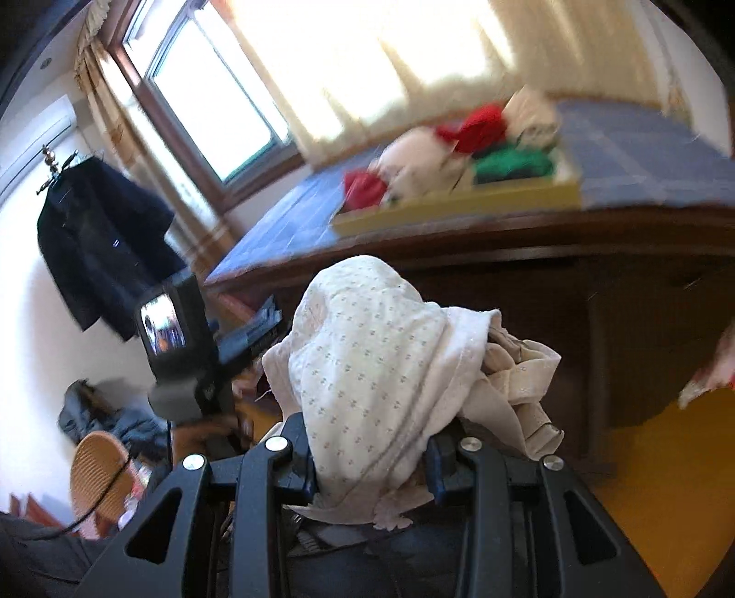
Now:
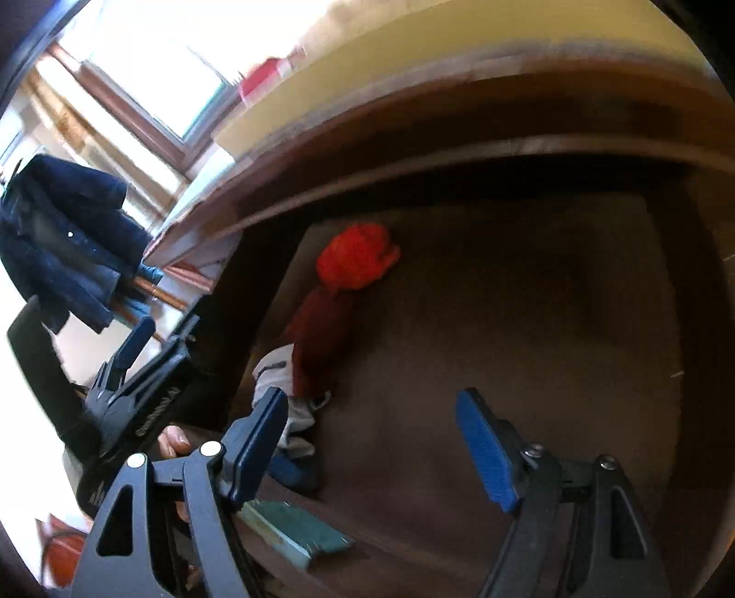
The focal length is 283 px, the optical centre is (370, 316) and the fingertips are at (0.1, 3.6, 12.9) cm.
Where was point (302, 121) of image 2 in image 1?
[383, 232]
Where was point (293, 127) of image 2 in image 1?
[375, 234]
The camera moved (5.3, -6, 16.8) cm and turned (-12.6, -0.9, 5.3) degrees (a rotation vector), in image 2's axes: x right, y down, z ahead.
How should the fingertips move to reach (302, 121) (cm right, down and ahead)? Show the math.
In image 1: (383, 232)
Lens distortion: too large to triangulate
Depth ≈ 12.8 cm
Right of the camera ≈ -3.8 cm
Down from the camera ≈ -10.9 cm
Offset = (right, down, depth) - fingertips = (-3.8, -10.9, 12.8) - (0.1, 3.6, 12.9) = (-3.9, -14.5, -0.1) cm
Between the fingers? no
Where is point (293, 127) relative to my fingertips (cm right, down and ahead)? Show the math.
In image 1: (375, 234)
Lens distortion: too large to triangulate
Depth ≈ 13.2 cm
Right of the camera ≈ -4.4 cm
Down from the camera ≈ -10.9 cm
Offset = (right, down, depth) - fingertips = (-4.4, -10.9, 13.2) - (0.1, 3.6, 12.9) = (-4.5, -14.5, 0.3) cm
Between the fingers? no
